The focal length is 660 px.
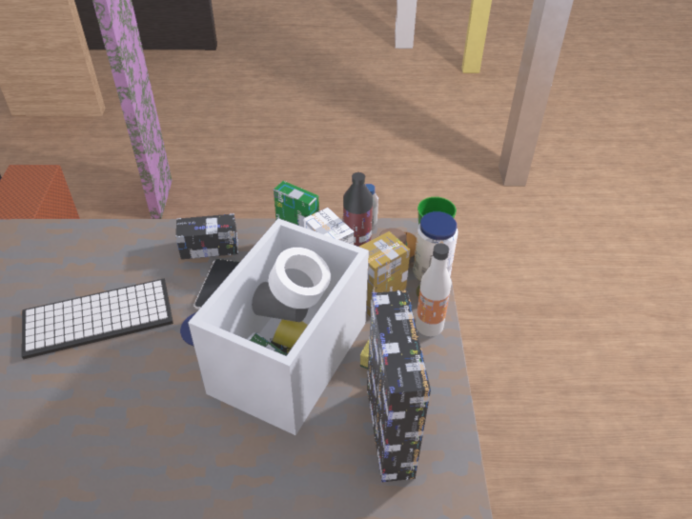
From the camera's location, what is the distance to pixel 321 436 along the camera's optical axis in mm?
1232

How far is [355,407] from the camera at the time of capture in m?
1.28

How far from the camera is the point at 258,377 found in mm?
1152

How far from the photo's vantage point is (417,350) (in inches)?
40.27

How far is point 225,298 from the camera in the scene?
120.4 cm

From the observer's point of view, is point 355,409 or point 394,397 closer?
point 394,397

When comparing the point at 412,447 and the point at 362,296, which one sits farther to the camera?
the point at 362,296

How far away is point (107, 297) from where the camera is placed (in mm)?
1446

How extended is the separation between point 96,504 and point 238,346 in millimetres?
370

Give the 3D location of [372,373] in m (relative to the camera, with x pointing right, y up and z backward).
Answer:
(0.047, -0.206, -1.192)

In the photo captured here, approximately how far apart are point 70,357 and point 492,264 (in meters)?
1.92

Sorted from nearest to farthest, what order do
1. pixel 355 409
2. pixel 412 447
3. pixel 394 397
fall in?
1. pixel 394 397
2. pixel 412 447
3. pixel 355 409

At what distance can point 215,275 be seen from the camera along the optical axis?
1.51 m

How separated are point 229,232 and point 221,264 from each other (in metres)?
0.08

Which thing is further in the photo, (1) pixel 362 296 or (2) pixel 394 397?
(1) pixel 362 296

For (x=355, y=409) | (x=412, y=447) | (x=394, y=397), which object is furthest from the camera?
(x=355, y=409)

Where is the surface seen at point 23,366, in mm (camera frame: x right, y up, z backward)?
(-649, -215, -1339)

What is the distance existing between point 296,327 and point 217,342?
0.696 feet

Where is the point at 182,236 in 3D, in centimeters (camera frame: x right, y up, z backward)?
(-37.0, 5.2, -150.3)

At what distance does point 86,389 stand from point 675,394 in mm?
2035

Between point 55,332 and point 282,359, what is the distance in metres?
0.58

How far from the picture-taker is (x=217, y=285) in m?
1.49

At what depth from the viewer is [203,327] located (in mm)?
1132
